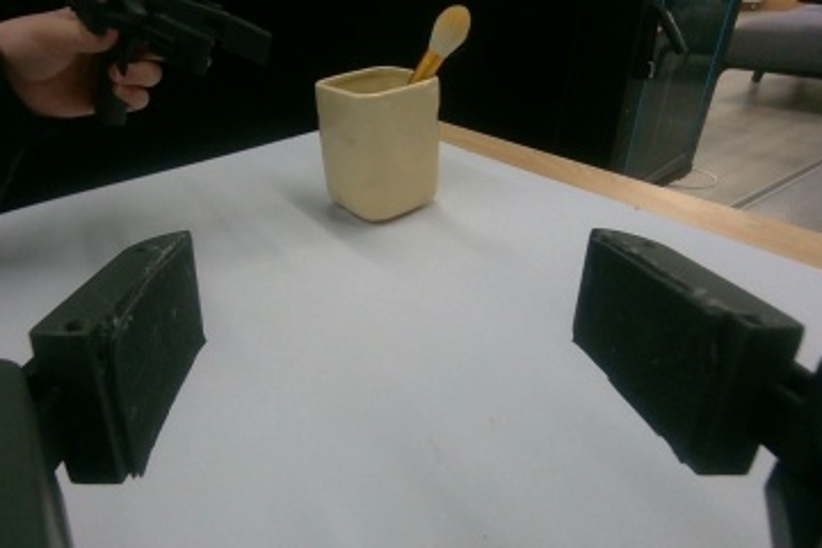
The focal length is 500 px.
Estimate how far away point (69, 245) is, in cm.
45.2
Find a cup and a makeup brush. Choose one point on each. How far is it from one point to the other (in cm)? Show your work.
Cup: pixel (375, 108), depth ≈ 37.0 cm
Makeup brush: pixel (453, 23), depth ≈ 36.8 cm
Gap across the image ≈ 8.5 cm
Depth gap = 37.0 - 36.8 = 0.2 cm
Distance = √(gap across the image² + depth gap²) = √(8.5² + 0.2²) = 8.5 cm
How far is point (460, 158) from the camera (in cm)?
54.8
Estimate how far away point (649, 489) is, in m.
0.21
